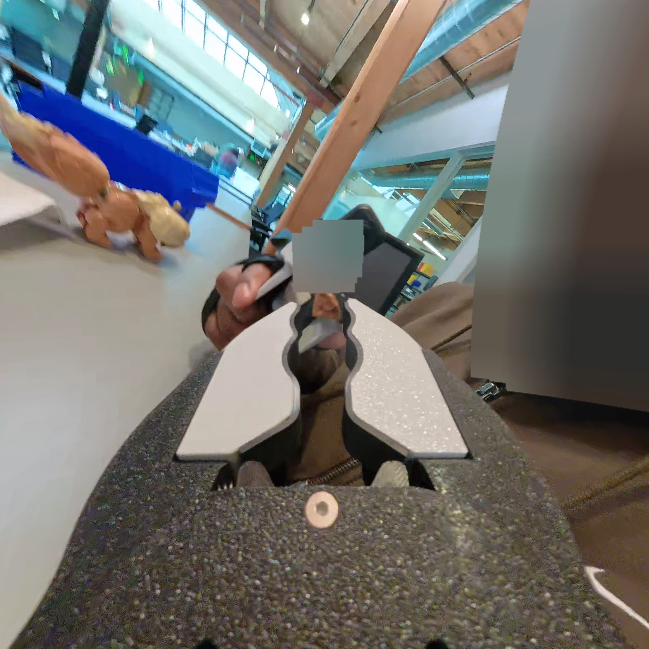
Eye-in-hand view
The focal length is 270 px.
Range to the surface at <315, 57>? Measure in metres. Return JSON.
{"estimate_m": 4.90}
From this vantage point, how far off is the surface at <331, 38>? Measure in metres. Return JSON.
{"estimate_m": 4.19}
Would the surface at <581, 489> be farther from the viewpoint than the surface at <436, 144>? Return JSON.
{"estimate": false}
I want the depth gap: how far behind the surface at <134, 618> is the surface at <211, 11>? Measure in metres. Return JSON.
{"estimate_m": 4.32}
